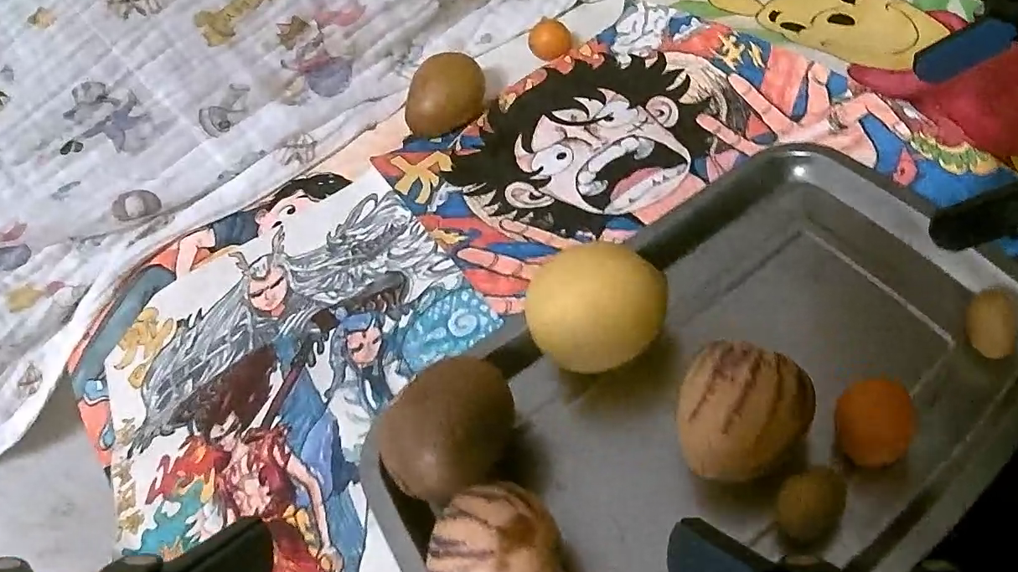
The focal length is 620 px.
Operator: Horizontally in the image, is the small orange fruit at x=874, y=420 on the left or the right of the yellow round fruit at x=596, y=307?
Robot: Right.
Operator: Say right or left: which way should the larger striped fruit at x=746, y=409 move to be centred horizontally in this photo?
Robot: Left.
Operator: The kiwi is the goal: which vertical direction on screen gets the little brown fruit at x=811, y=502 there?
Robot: Up.
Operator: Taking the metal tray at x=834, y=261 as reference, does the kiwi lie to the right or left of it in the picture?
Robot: Left.
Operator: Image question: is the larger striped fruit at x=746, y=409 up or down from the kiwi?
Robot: Down.
